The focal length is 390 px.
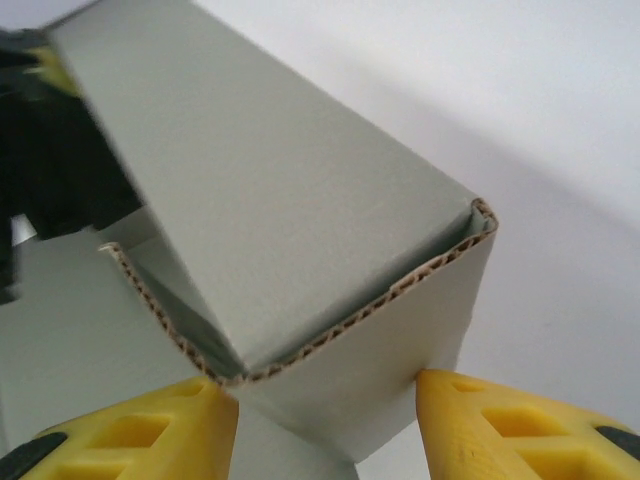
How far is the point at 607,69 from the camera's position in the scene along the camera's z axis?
318 mm

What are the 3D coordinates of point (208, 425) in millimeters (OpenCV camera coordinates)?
(-21, 35, 73)

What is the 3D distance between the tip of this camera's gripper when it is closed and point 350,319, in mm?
39

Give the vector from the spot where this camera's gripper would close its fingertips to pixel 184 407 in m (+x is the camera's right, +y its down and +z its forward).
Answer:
(-0.027, -0.004, -0.021)

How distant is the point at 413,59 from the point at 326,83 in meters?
0.087

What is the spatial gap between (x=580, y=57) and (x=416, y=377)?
362 mm

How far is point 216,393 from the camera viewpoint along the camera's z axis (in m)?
0.080

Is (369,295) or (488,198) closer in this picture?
(369,295)

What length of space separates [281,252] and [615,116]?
0.338m

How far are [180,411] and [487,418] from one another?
0.056 m

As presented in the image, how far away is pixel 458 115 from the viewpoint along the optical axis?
1.079 ft

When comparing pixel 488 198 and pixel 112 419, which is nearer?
pixel 112 419

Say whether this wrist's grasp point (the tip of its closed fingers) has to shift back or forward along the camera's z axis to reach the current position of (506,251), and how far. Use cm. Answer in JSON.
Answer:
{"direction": "forward", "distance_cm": 16.8}

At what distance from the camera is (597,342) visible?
0.224 metres

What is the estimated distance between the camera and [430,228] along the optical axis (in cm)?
6.5

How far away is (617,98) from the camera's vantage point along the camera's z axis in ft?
0.992

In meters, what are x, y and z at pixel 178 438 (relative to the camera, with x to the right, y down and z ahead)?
(-0.023, 0.032, 0.063)

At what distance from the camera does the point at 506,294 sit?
0.815 ft

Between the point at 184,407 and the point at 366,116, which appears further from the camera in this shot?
the point at 366,116

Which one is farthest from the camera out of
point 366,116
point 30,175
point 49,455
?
point 366,116

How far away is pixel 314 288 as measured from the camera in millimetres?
62

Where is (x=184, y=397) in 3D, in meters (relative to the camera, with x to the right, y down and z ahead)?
(-0.027, 0.031, 0.076)

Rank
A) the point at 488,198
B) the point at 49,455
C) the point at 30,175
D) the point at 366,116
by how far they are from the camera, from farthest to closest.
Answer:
the point at 366,116 → the point at 488,198 → the point at 30,175 → the point at 49,455

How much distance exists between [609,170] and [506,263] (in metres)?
0.105

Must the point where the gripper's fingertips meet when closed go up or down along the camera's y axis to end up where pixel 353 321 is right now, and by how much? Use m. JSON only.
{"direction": "up", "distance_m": 0.022}

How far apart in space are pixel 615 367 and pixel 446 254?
218mm

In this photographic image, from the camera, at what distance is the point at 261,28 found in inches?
17.99
